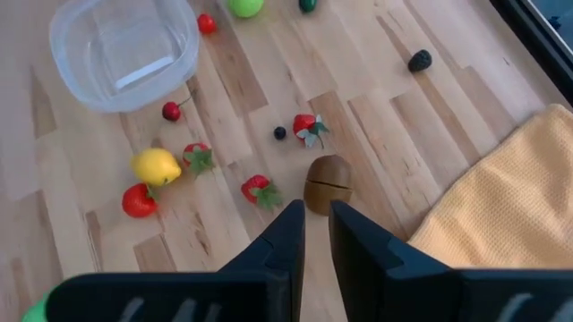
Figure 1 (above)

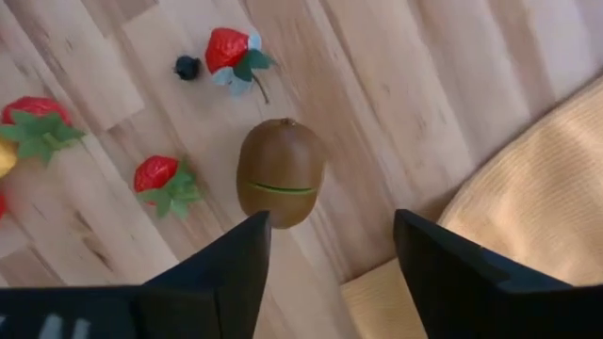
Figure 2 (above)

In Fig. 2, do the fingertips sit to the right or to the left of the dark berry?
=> right
